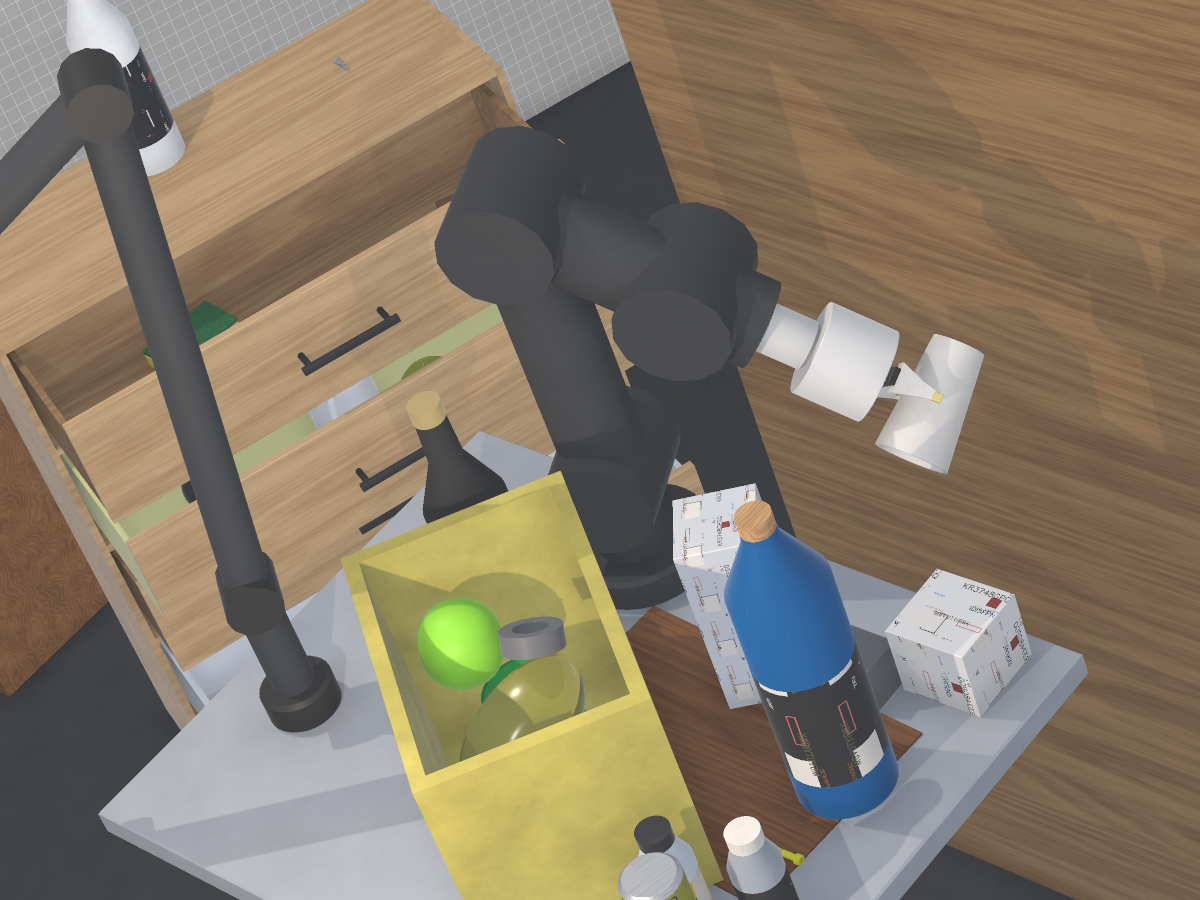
Query: What's the camera's distance to the spot at <568, 685> (feet)?
Result: Around 9.5 ft
Query: What's the camera's distance to the bottle seen at <756, 863> (feet)?
Result: Around 9.1 ft
Query: What's the camera's distance to the cup seen at <930, 420> (feet)?
Result: Around 9.7 ft
Query: What's the camera's distance to the box seen at <958, 642> (feet)?
Result: Around 9.6 ft
Query: What's the camera's distance to the spot at <469, 165> (feet)?
Result: Around 9.7 ft
Query: What's the camera's distance to the spot at <692, 213> (feet)?
Result: Around 9.7 ft
Query: Out of the spot at <443, 187> and the spot at <1106, 303>, which is closer in?
Result: The spot at <1106, 303>
